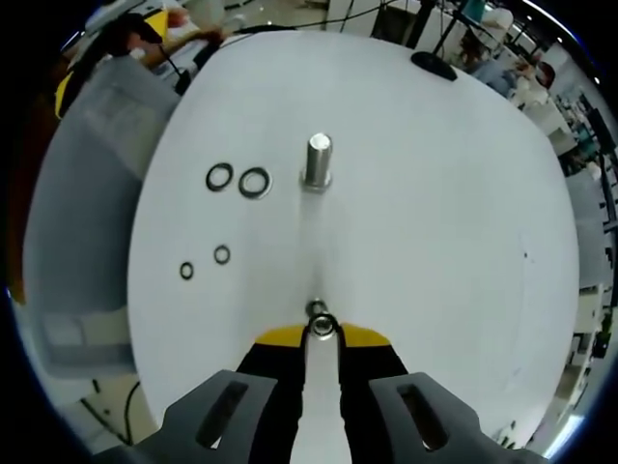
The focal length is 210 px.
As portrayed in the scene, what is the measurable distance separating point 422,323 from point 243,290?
0.592ft

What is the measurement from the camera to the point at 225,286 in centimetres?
17.5

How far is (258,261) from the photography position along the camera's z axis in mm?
181

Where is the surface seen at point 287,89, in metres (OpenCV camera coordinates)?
(-0.039, -0.200, 0.226)

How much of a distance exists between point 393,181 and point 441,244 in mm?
87

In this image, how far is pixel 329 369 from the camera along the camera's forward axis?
0.541ft

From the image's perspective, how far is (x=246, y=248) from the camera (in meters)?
0.183

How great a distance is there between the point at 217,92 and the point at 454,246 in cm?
37.9

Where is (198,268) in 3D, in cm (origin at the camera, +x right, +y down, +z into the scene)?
(-11.6, 3.2, 17.7)

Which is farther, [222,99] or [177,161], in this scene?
[222,99]

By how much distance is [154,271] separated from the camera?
172 mm

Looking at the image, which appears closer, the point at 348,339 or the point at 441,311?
the point at 348,339

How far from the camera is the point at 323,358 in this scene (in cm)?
16.7

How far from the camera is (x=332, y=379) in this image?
0.535 feet

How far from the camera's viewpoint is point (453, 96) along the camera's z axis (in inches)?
9.95

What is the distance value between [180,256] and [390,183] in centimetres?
23.5

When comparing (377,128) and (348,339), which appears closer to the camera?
(348,339)

